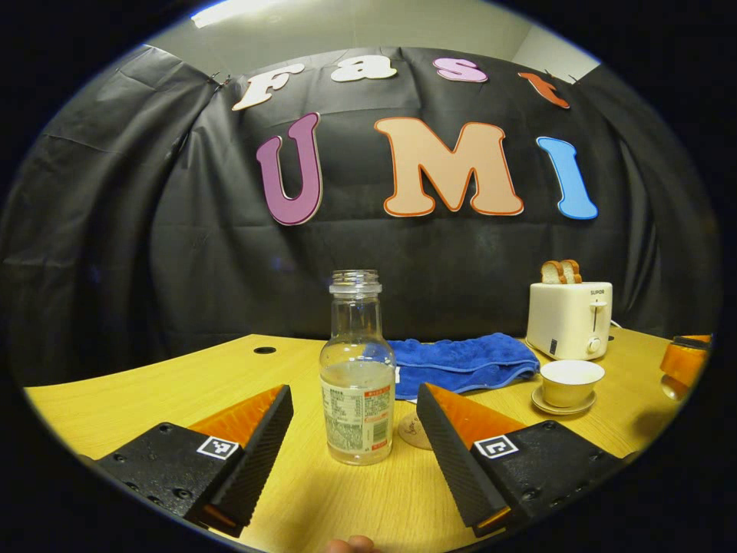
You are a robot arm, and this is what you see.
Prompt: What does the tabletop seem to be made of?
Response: Light-coloured wood

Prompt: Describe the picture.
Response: Two black and orange gripper fingers frame a clear bottle on a wooden table, with a blue cloth, a white cup and a toaster behind it, and colourful letters reading "Fast UMI" on a black curtain.

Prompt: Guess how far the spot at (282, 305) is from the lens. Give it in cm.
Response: 61.9

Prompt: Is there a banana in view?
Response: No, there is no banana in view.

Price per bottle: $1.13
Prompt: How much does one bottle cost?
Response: One bottle costs $1.13.

